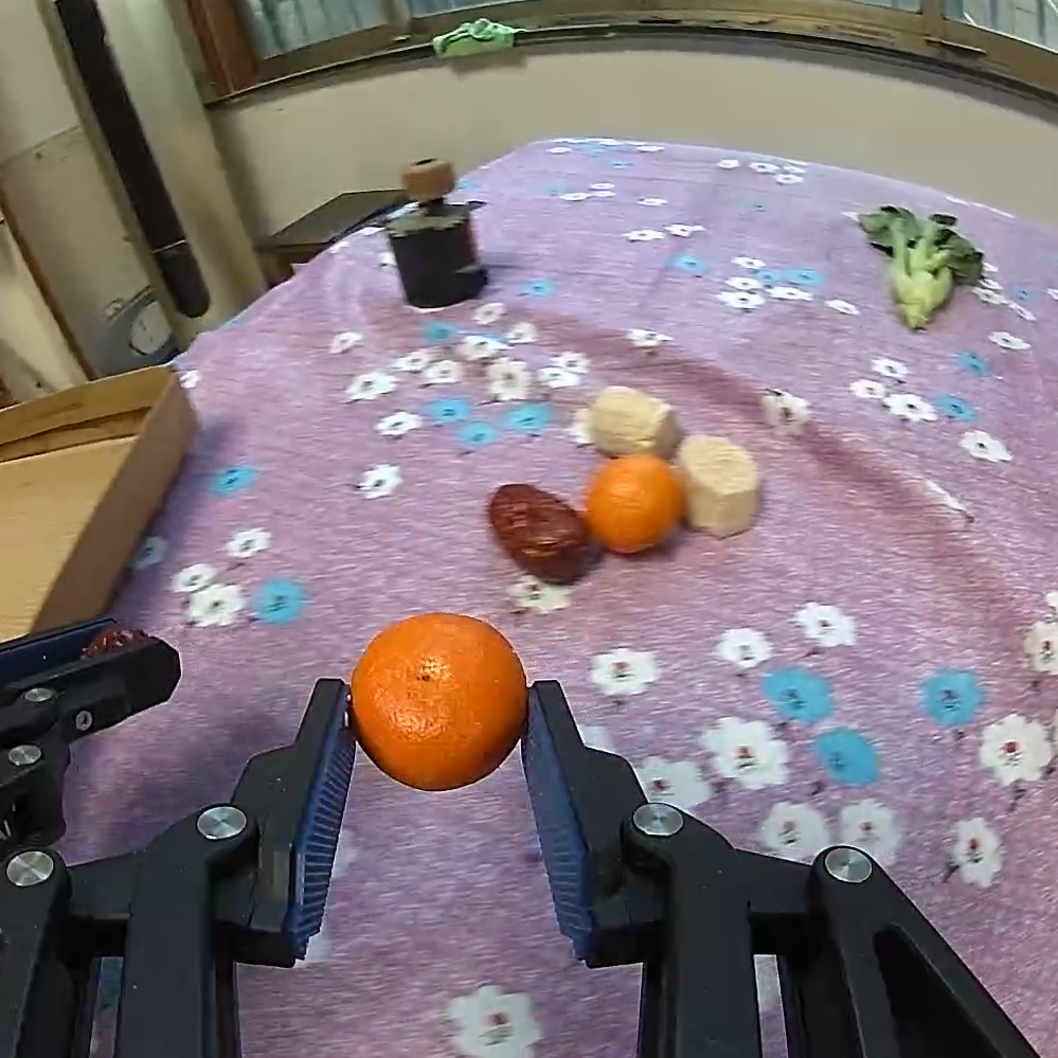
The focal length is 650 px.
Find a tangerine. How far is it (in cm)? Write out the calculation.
Position in the image: (436, 682)
Endpoints: (438, 613), (438, 789)
Size in pixels = 789 - 613 = 176 px
Physical size ≈ 3.2 cm
Depth = focal length * physical size / size in pixels = 650 * 3.2 / 176 = 11.8 cm
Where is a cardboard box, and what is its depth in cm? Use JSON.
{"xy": [19, 530], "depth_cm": 31.8}
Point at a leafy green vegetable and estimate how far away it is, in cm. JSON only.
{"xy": [931, 257], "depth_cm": 29.9}
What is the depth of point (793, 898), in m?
0.064
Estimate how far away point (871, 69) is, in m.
0.743
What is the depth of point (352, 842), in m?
0.179
